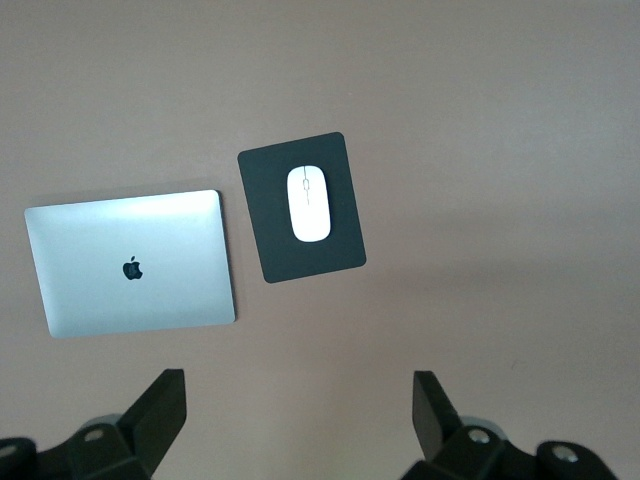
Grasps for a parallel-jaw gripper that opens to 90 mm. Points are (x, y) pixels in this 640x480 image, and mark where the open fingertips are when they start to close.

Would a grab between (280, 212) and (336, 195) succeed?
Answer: Yes

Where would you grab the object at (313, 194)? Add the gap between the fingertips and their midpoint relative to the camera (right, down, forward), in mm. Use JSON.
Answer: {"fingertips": [[283, 207], [334, 201]], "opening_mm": 78, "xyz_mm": [-21, -61, 592]}

